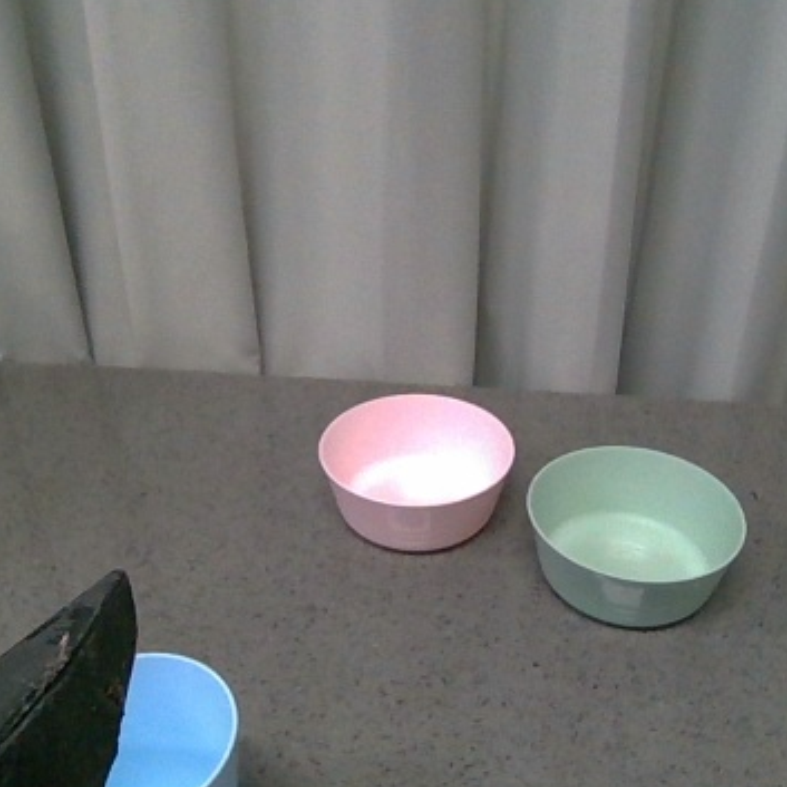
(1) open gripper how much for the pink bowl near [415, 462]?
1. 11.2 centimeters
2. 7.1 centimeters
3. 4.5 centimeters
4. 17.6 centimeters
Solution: 1
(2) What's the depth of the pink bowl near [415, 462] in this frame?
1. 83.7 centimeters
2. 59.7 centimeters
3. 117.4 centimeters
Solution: 2
